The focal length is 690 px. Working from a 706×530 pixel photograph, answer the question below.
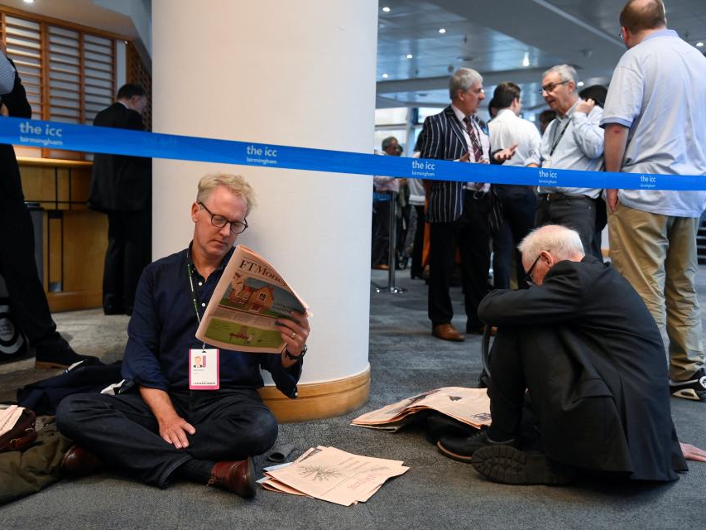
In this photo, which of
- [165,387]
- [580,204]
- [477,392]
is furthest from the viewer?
[580,204]

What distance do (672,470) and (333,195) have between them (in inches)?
58.7

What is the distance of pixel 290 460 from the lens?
90.3 inches

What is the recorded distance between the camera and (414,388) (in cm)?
325

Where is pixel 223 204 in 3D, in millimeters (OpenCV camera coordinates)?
(-423, -196, 2266)

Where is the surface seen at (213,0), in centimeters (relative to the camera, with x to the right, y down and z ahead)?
(-51, -96, 252)

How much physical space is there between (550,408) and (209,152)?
1.31 m

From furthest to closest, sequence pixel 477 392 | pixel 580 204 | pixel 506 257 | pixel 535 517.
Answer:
pixel 506 257 > pixel 580 204 > pixel 477 392 > pixel 535 517

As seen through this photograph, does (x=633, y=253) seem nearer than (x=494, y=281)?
Yes

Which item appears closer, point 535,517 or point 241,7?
point 535,517

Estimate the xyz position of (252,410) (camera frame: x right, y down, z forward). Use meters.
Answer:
(-0.31, 0.45, 2.13)

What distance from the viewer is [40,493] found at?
77.5 inches

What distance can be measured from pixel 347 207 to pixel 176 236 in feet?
2.19

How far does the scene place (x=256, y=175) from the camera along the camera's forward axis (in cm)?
255

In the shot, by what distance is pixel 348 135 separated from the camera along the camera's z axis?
2.70 metres

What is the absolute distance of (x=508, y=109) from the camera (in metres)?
5.12

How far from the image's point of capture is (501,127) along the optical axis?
500 centimetres

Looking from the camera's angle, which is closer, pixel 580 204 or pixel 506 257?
pixel 580 204

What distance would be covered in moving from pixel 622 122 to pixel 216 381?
6.85 feet

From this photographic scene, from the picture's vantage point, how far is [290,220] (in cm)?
260

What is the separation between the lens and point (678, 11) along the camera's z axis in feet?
33.5

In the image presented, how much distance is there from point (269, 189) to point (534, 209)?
9.14ft

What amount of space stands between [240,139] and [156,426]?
3.45 ft
